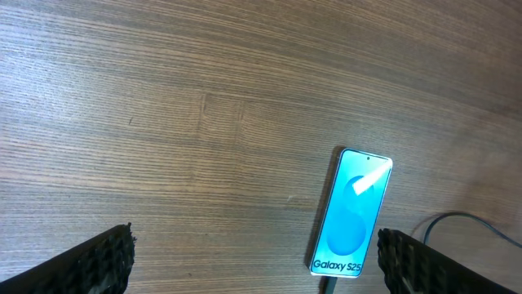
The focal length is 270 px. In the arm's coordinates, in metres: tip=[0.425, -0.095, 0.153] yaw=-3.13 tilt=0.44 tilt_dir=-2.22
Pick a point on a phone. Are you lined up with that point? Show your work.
Phone: pixel (363, 171)
Where the gripper would land: (211, 163)
Gap right in the image ≈ 0.167 m
Gap up in the image ≈ -0.013 m
Image right, in the arm's axes = (cos(yaw), sin(yaw)) = (cos(-3.13), sin(-3.13)) = (-1.000, -0.012)
Image up, in the arm's axes = (-sin(yaw), cos(yaw)) = (0.012, -1.000)
Move = gap right · image right + gap up · image up = 0.167 · (-1.000, -0.012) + (-0.013) · (0.012, -1.000) = (-0.167, 0.011) m
New position = tip + move = (0.425, -0.095) + (-0.167, 0.011) = (0.258, -0.084) m
Length of the move = √((-0.167)² + 0.011²) = 0.167 m
Lined up (within 0.02 m)? 0.167 ≥ 0.02, so no
